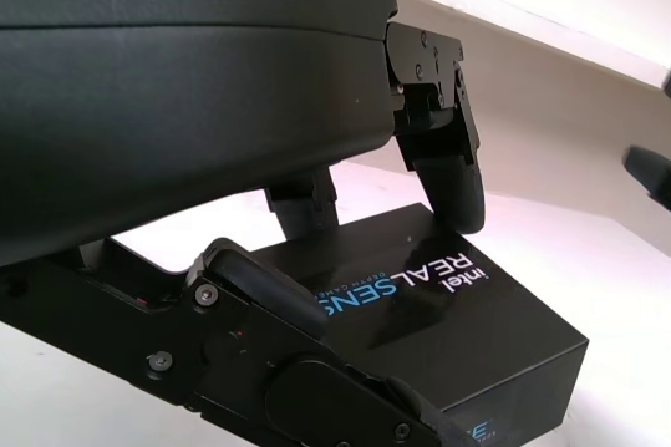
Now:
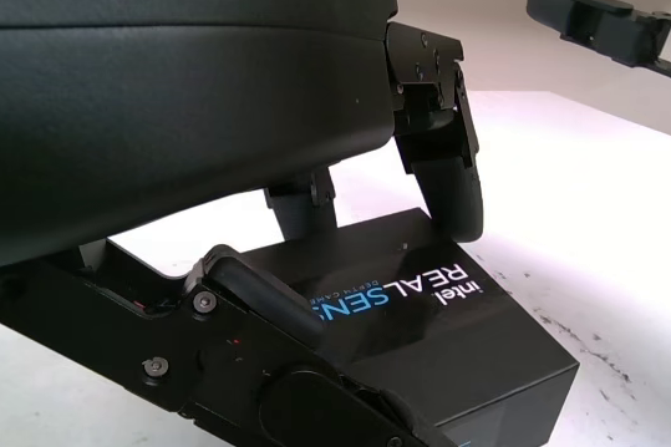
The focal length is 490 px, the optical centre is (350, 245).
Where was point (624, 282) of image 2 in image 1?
[646, 426]
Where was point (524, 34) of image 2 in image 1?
[592, 167]
